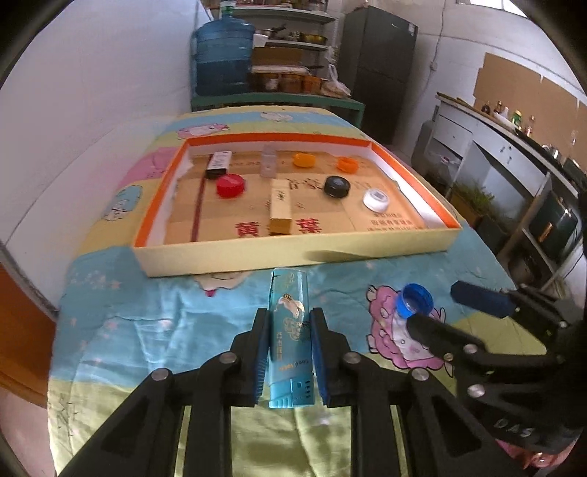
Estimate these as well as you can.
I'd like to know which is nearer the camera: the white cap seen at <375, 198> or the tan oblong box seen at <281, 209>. tan oblong box
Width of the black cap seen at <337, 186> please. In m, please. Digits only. 0.029
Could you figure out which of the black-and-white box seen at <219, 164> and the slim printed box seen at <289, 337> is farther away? black-and-white box
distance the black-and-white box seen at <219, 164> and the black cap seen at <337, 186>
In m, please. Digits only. 0.138
